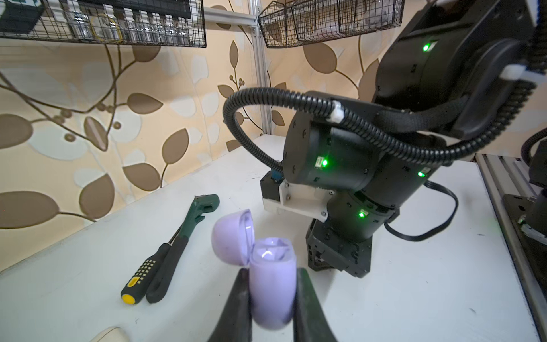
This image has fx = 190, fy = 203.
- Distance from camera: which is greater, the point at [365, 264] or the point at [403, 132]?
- the point at [365, 264]
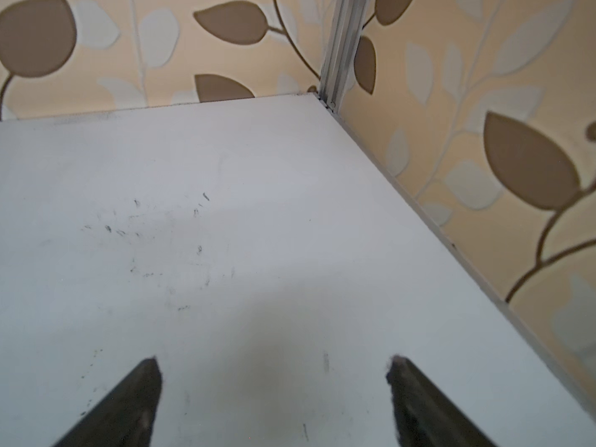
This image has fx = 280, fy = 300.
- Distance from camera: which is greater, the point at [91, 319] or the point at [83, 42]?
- the point at [83, 42]
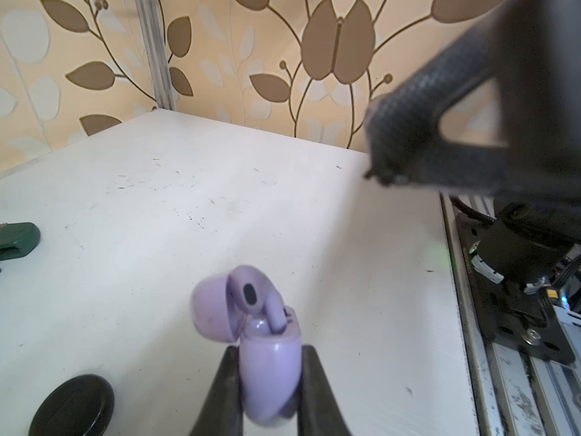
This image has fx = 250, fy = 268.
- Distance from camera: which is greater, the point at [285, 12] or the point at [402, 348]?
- the point at [285, 12]
